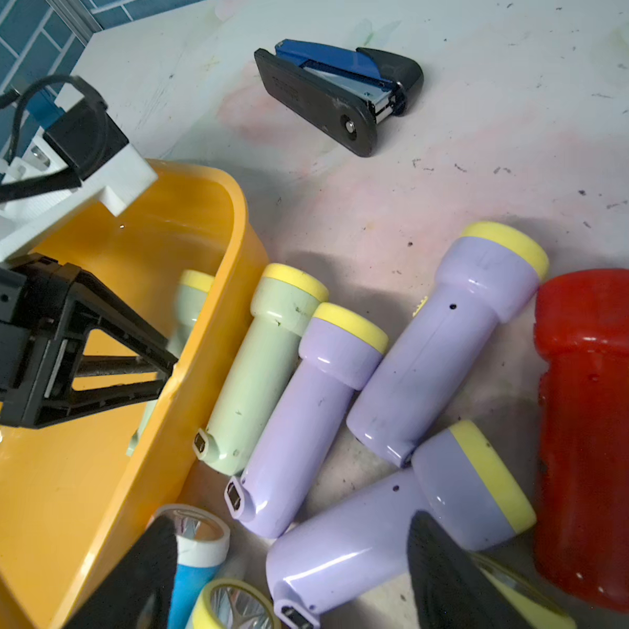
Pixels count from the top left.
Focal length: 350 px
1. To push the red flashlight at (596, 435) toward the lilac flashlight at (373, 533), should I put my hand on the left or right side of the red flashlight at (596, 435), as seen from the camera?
right
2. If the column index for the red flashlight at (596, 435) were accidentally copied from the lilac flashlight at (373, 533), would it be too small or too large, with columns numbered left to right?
too small
